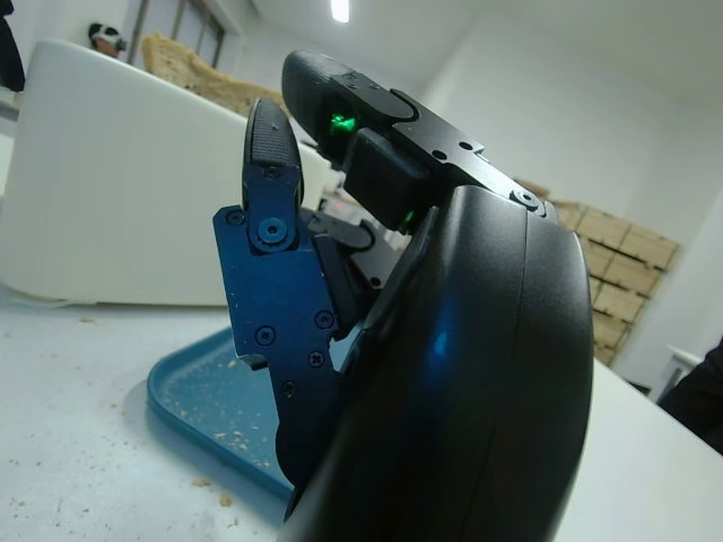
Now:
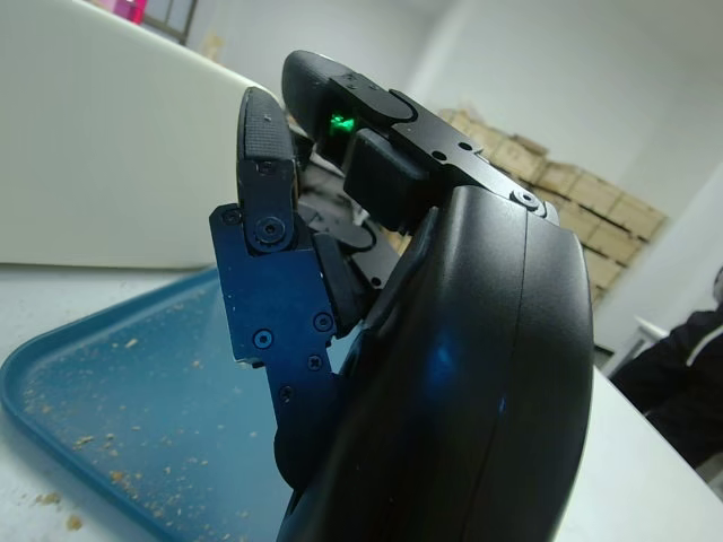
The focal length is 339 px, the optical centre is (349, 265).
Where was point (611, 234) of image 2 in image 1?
[627, 266]
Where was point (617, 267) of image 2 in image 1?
[639, 298]
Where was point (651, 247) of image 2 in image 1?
[669, 276]
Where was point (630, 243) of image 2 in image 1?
[648, 273]
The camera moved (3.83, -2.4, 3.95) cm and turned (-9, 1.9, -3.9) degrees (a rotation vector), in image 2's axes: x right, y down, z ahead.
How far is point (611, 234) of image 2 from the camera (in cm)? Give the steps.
Match in image 1: (627, 266)
Lens distortion: small
With the camera's turn undone = (627, 266) rotated by (9, -1.9, 3.9) degrees = (612, 231)
Parallax in y = 231 - 234 = -3 px, too small to triangulate
Depth by eye: about 331.8 cm
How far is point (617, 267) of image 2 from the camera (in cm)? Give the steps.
Match in image 1: (639, 298)
Lens distortion: small
With the camera's turn undone = (639, 298) rotated by (9, -1.9, 3.9) degrees = (617, 263)
Parallax in y = 263 - 267 = -4 px, too small to triangulate
Depth by eye: about 353.9 cm
